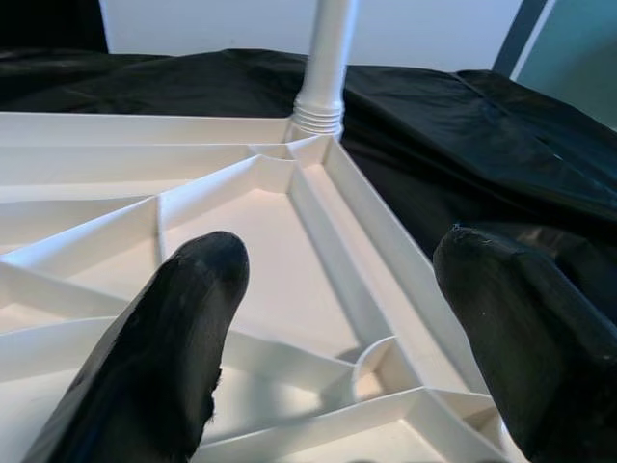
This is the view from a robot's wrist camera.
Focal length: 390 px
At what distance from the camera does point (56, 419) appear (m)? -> 0.055 m
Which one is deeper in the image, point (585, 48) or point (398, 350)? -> point (585, 48)
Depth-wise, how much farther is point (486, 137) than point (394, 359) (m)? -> 0.306 m
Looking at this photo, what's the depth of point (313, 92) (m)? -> 0.348 m
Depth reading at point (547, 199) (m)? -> 0.367 m
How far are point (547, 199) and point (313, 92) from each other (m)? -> 0.241 m
